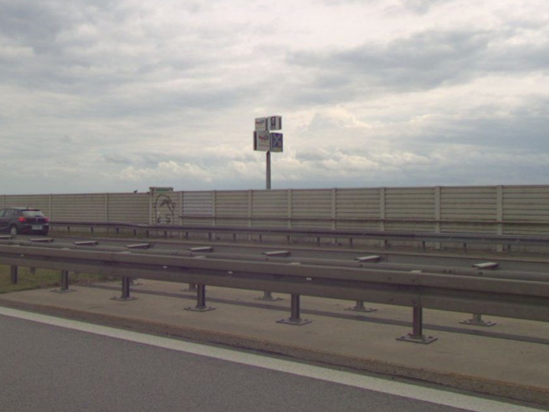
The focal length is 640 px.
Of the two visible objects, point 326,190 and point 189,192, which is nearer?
point 326,190

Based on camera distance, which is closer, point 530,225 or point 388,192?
point 530,225

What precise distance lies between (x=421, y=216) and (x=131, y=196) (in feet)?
51.8

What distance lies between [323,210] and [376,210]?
87.0 inches

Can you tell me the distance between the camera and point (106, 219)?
33.3 m

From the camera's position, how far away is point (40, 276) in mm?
10919

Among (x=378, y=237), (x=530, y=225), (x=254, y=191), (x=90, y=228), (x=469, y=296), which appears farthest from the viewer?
(x=90, y=228)

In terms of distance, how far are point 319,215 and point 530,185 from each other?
7560 millimetres

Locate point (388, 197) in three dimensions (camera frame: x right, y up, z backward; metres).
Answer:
(4.03, 0.29, -23.85)

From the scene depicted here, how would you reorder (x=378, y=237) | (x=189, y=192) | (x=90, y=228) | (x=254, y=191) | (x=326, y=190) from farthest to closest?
1. (x=90, y=228)
2. (x=189, y=192)
3. (x=254, y=191)
4. (x=326, y=190)
5. (x=378, y=237)

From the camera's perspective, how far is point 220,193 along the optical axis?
28170mm

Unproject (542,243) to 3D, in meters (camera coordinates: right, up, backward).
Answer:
(7.70, -1.03, -19.86)

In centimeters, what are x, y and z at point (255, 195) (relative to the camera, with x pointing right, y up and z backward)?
(-86, 45, -2715)

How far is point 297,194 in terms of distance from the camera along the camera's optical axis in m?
26.0

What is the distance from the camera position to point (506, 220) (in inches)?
853

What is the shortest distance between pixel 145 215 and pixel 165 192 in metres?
1.90

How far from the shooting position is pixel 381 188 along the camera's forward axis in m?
24.0

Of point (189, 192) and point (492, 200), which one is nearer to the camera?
point (492, 200)

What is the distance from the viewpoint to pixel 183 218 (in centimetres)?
2933

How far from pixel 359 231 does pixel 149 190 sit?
11.9 metres

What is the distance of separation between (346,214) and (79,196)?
16.7 metres

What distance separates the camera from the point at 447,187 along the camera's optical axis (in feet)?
74.3

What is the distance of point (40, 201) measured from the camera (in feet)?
120
